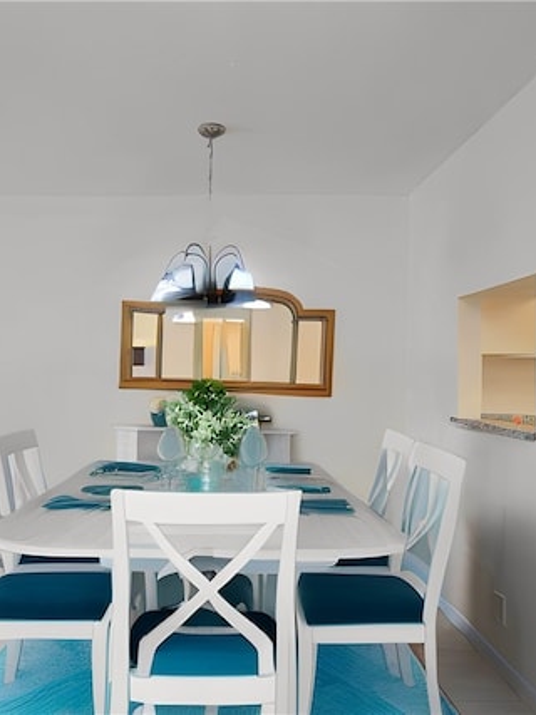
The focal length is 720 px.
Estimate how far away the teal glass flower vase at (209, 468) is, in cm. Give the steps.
Edge pixels: (206, 444), (206, 492)
True span: about 18.1 cm
Span in pixels = 492 - 444 = 48 px
Distance = focal length * true span / span in pixels = 720 * 18.1 / 48 = 271.5 cm
